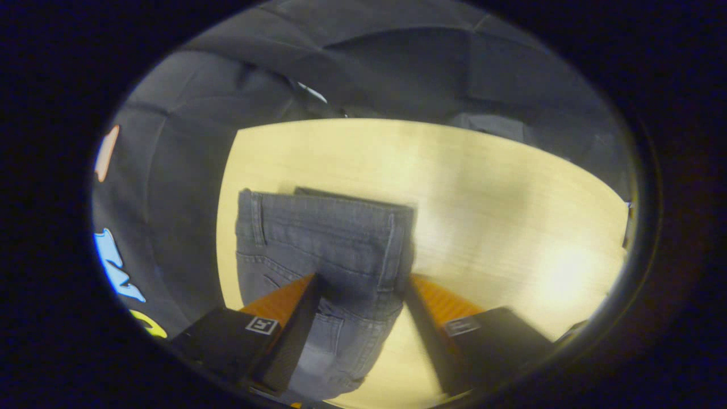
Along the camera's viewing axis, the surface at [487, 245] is 9.6 cm out.
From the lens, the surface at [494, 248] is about 9.4 cm away.
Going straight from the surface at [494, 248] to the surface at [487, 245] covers 0.8 cm.
